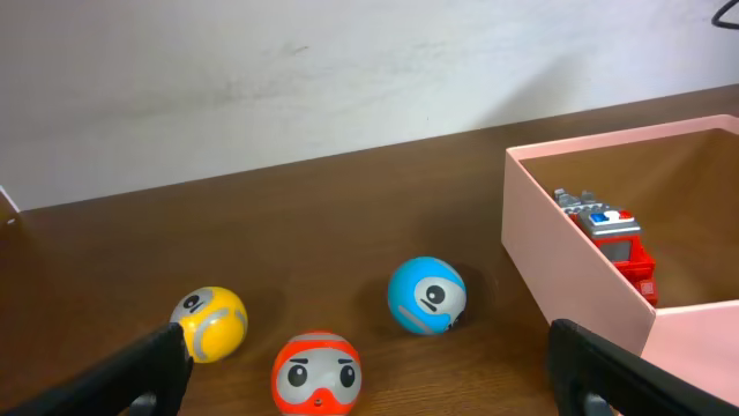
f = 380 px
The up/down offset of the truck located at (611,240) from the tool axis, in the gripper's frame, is 6.2 cm down.
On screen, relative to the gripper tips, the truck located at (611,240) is higher.
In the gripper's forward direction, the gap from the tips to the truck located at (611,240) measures 15.3 cm.
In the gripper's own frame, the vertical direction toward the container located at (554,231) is down.
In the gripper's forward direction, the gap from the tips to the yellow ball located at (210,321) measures 13.9 cm.
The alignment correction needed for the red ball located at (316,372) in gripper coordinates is 3.1 cm left and 11.1 cm down.
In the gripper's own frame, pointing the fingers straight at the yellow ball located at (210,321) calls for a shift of 11.7 cm left and 12.3 cm down.
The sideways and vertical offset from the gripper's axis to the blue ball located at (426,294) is 4.0 cm right and 9.7 cm down.
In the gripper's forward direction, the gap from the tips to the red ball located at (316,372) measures 8.4 cm.
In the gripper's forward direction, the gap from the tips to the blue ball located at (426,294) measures 13.9 cm.
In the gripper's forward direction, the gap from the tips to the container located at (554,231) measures 15.3 cm.
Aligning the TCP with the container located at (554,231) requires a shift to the right.
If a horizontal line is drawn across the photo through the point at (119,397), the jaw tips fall above it.
